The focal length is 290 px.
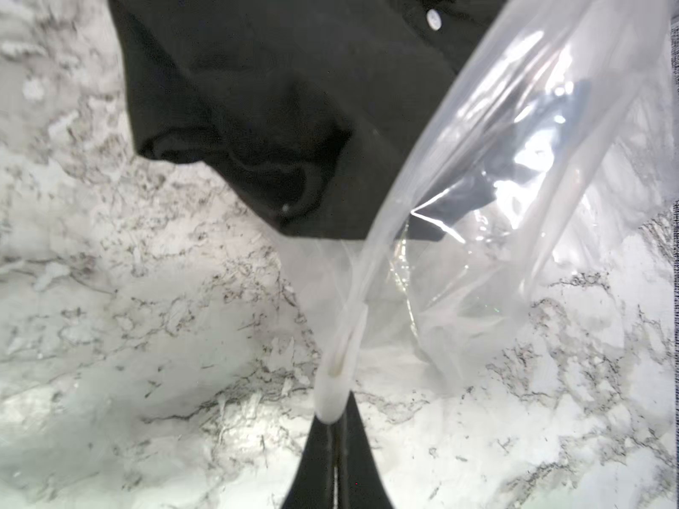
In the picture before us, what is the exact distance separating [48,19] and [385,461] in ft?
0.850

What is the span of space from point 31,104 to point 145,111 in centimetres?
4.7

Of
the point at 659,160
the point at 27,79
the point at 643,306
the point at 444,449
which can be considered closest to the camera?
the point at 27,79

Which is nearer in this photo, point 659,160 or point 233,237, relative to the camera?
point 233,237

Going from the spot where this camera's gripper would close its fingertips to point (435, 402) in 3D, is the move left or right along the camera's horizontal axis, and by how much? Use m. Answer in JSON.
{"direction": "right", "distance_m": 0.062}

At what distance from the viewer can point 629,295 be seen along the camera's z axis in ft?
1.022

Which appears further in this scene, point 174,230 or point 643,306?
point 643,306

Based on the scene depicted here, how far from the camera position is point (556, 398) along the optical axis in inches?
9.55

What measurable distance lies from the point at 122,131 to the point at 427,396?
0.213 metres

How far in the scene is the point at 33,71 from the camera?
11.3 cm

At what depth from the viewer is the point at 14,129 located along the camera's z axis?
0.359 feet

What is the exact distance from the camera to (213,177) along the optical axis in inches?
5.48

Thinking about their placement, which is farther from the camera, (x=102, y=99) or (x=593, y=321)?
(x=593, y=321)

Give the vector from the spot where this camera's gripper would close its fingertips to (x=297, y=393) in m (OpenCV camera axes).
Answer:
(-0.022, 0.019, 0.053)

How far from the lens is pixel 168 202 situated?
0.427ft

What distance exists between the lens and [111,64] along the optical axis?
125 mm

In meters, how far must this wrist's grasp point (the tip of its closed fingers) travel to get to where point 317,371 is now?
0.060

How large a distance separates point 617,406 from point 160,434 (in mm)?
387

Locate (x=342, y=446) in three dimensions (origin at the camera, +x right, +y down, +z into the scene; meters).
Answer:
(0.001, 0.044, 0.071)

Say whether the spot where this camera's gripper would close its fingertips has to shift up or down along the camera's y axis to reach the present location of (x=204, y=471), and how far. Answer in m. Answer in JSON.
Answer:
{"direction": "down", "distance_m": 0.042}

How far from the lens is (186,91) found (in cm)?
11.4

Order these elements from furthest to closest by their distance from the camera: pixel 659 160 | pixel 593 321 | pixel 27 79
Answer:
pixel 659 160
pixel 593 321
pixel 27 79

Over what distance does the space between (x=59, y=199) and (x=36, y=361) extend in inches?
2.32

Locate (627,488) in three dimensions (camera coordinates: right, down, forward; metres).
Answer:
(0.275, 0.207, 0.279)

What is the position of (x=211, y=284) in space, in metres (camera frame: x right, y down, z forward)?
(-0.061, 0.013, 0.136)

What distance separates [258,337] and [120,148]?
101 mm

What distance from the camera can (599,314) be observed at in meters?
0.283
